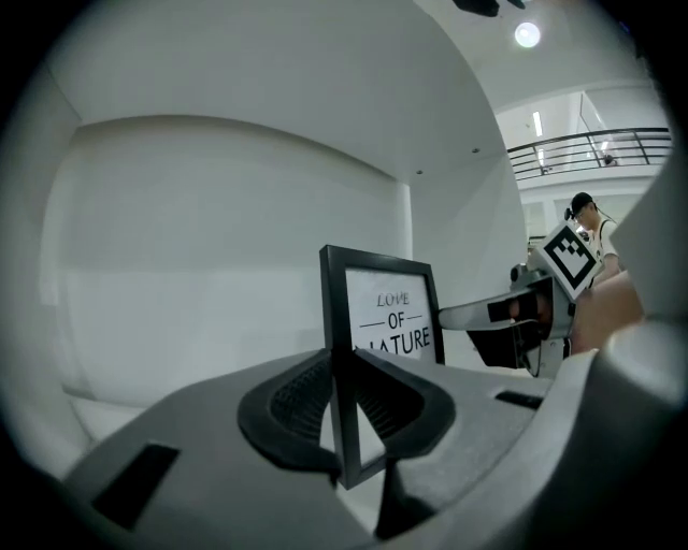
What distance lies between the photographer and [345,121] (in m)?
0.205

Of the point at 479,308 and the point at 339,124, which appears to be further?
the point at 339,124

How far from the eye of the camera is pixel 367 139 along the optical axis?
0.798ft

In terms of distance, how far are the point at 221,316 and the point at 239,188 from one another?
18.3 centimetres

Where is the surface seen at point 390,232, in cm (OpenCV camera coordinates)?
(10.9, -9.3, 35.7)

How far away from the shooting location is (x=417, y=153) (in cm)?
26.5

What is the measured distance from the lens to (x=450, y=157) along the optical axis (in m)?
0.256

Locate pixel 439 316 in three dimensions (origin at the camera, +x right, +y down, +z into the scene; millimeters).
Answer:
(106, 48, 162)

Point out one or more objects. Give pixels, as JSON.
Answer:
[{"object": "person", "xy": [590, 214]}]

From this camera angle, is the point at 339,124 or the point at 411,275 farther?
the point at 339,124

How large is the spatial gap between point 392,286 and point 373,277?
0.075ft

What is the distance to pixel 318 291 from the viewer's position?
0.870 feet

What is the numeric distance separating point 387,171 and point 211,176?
0.355m

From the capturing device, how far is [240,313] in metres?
0.200

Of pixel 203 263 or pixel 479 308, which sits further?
pixel 203 263

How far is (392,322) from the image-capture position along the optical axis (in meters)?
0.139

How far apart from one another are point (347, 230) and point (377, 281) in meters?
0.180

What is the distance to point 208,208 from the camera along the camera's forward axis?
0.176 meters
